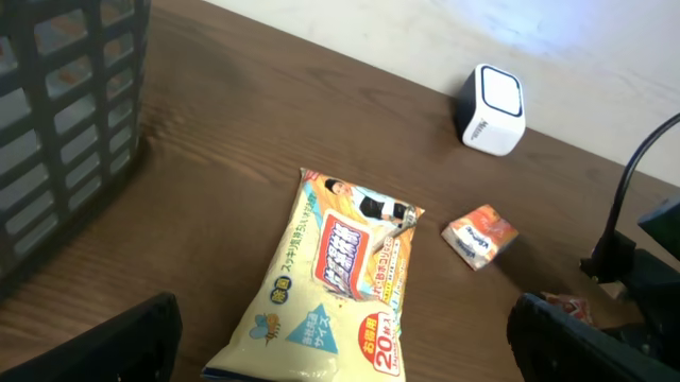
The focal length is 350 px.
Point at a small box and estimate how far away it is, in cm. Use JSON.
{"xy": [480, 233], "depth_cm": 36.4}
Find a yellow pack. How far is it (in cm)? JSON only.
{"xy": [317, 332], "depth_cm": 21.3}
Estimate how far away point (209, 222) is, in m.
0.294
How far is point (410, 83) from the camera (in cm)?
61.0
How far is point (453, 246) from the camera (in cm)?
37.1
